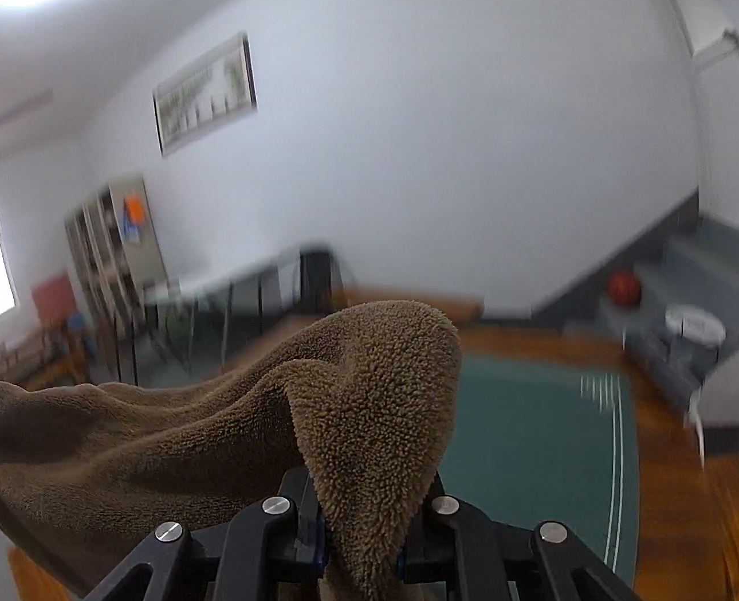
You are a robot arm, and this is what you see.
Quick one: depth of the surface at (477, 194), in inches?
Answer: About 65.8 inches.
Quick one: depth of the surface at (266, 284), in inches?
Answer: About 97.0 inches.
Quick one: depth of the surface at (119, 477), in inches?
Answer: About 4.4 inches.
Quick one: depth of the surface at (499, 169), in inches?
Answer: About 62.3 inches.
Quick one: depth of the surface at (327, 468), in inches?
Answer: About 3.0 inches.
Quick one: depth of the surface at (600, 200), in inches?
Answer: About 54.9 inches.
